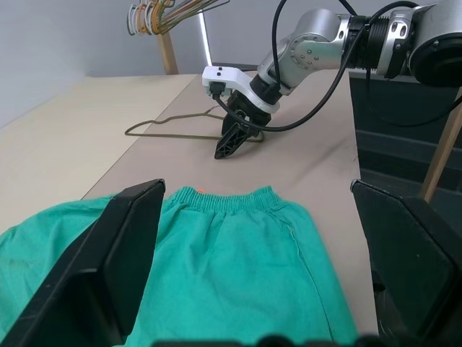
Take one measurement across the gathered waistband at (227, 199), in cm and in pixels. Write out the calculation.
Actual size ≈ 13.4 cm
Edge pixels: (168, 199), (281, 199)
Size in pixels = 281 − 168 = 113 px
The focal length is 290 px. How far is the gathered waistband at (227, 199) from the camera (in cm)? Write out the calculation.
Distance = focal length × actual size / size in pixels = 290 × 13.4 / 113 = 34.4 cm
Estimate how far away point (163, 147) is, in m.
0.49
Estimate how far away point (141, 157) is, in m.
0.47
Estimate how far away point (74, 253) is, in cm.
6.3
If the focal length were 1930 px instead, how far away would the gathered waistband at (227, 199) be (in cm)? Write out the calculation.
Distance = focal length × actual size / size in pixels = 1930 × 13.4 / 113 = 228.9 cm
